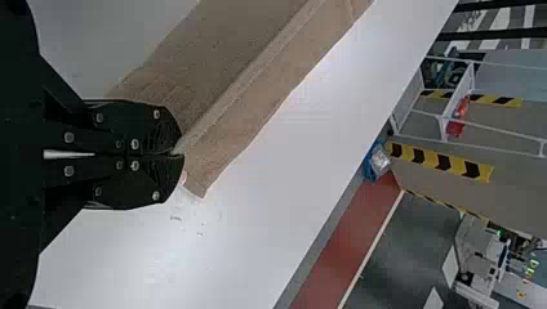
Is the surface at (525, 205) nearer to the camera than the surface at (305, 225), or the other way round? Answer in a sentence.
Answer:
I'd say the surface at (305, 225).
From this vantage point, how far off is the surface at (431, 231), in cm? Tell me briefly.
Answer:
436 centimetres or so.
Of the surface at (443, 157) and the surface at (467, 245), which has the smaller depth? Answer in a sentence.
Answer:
The surface at (443, 157) is the nearer one.
